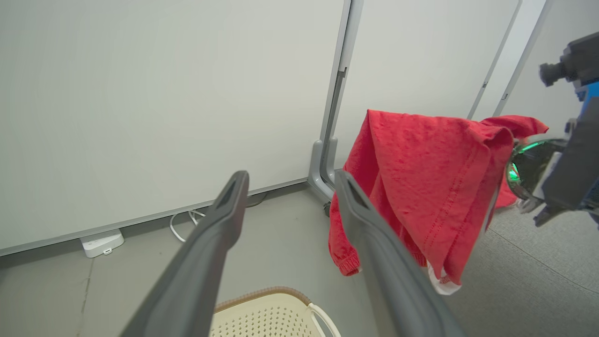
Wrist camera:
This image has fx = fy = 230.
Input: From the camera, how far is point (278, 30), in centimetres?
Output: 60.2 cm
Input: distance from point (525, 248) to point (408, 204), in centimetres?
Output: 31.1 cm
Input: Can you tell how far point (525, 248) is from the camera, in centimetres?
Output: 33.6 cm
Input: I'm trying to figure out if point (276, 202) or point (123, 256) is closer to the camera. Which?
Output: point (123, 256)
Input: Estimate how far from the lens point (160, 121) is. Answer in centimetres.
Output: 55.8 cm
Input: Distance, point (123, 256) to point (160, 121), in centimetres?
Output: 39.7 cm
